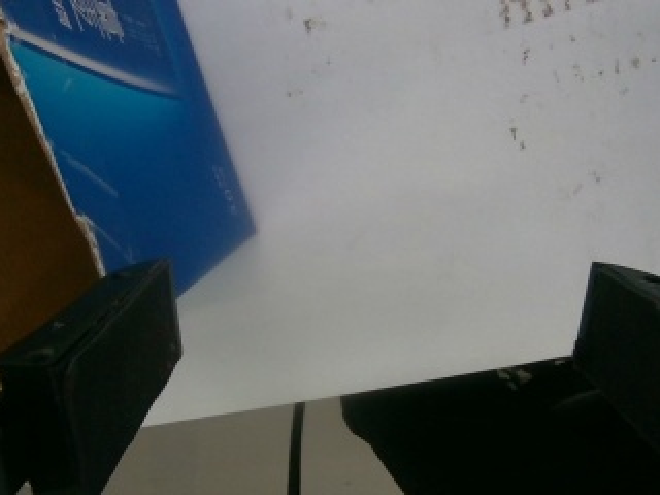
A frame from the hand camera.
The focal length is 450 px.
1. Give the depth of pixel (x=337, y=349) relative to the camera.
About 0.338m.
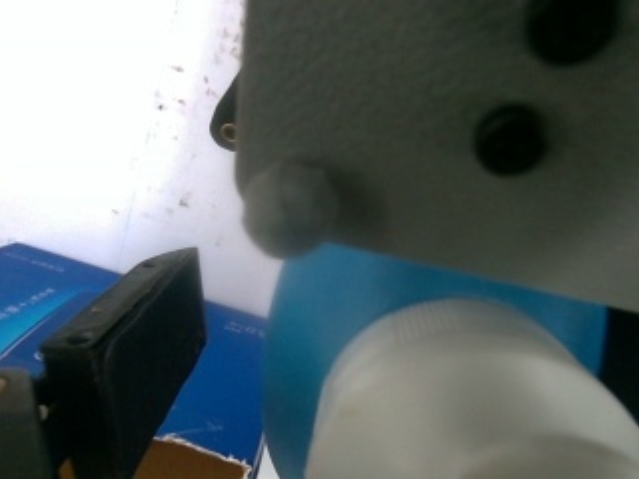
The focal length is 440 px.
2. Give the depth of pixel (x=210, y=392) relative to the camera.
About 0.266m.
